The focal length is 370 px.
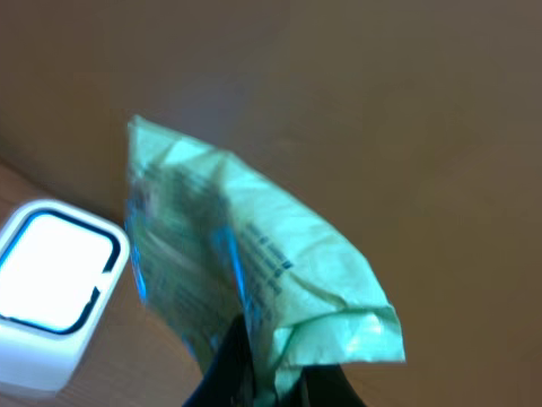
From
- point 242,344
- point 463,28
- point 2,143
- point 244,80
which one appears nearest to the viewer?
point 242,344

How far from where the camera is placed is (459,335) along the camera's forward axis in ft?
1.221

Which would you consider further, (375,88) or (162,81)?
(162,81)

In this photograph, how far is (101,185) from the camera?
0.408 m

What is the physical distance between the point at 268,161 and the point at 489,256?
205 mm

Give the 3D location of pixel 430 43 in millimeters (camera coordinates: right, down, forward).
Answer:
(99, -99, 221)

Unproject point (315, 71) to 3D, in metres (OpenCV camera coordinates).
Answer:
(0.032, -0.093, 0.256)

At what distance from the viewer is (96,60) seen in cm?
31.5

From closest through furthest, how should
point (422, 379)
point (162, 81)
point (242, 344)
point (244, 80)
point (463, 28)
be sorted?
1. point (242, 344)
2. point (463, 28)
3. point (244, 80)
4. point (162, 81)
5. point (422, 379)

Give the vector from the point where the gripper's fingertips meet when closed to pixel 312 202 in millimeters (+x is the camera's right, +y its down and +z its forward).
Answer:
(33, -35, 233)

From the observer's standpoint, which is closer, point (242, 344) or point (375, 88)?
point (242, 344)

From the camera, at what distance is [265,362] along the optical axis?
69 millimetres

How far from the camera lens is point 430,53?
225 mm

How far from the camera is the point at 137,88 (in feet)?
1.042

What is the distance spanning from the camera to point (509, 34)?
204mm

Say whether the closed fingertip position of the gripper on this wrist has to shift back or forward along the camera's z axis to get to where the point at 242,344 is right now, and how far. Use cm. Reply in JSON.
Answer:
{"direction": "back", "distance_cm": 1.9}

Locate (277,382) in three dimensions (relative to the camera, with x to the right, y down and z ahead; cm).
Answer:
(0.1, 3.3, 6.7)

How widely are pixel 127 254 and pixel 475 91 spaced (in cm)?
28.7

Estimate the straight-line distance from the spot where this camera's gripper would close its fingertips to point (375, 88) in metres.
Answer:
0.204

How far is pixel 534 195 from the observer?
0.256 meters

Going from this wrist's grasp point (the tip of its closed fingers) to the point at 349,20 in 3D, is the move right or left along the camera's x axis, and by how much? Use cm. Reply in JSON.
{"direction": "right", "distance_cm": 4.6}

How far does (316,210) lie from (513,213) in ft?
0.512

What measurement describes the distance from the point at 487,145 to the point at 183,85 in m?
0.234

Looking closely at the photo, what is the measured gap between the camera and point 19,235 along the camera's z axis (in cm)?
27.9

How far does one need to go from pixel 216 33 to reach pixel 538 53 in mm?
207

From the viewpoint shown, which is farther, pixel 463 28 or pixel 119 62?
pixel 119 62

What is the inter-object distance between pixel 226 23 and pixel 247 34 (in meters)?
0.017
